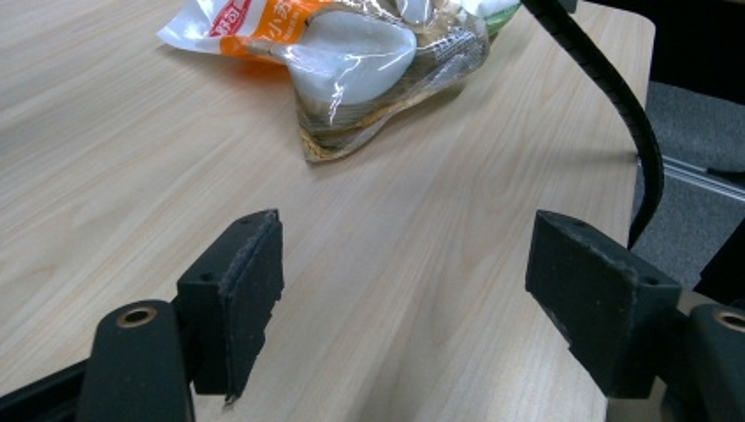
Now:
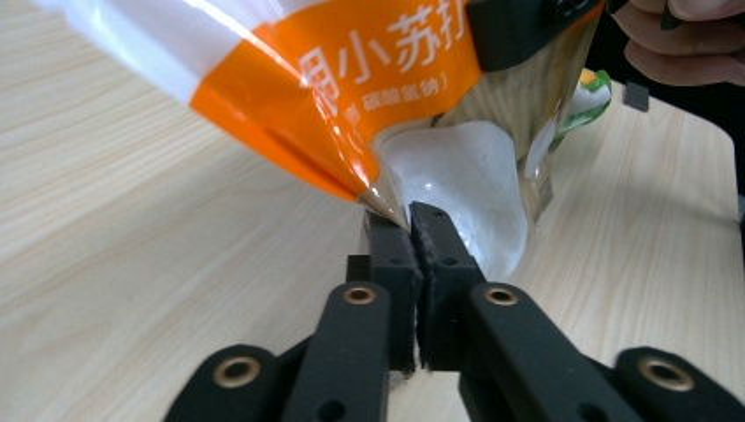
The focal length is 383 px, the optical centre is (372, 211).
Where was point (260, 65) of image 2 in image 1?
out of view
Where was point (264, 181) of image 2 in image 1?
[233, 106]
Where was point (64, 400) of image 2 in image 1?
[106, 250]
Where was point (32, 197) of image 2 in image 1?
[59, 138]
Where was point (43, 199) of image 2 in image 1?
[67, 138]
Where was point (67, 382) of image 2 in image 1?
[106, 241]
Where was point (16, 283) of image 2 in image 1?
[60, 190]
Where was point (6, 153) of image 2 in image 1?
[34, 112]
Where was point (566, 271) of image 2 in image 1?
[484, 138]
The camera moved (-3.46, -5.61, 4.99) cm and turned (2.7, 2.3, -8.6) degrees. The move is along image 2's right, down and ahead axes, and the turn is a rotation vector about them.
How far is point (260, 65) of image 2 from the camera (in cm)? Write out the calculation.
Match in image 1: out of view, so can't triangulate
Depth ≈ 6.6 cm
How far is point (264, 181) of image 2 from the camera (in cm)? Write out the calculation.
Match in image 1: (233, 106)
Lens distortion: small
Without the rotation = (233, 106) rotated by (-2.7, -2.3, 8.6) degrees = (233, 103)
Disparity in y = 103 - 181 = -78 px
Pixels from centre = 103 - 211 = -108 px
Depth = (focal length * move down - pixels from centre * move ahead) / disparity = (383 * (-5.61) - (-108) * 4.99) / (-78) = (-2148.63 - (-538.92)) / (-78) = -1609.71 / (-78) = 20.6 cm
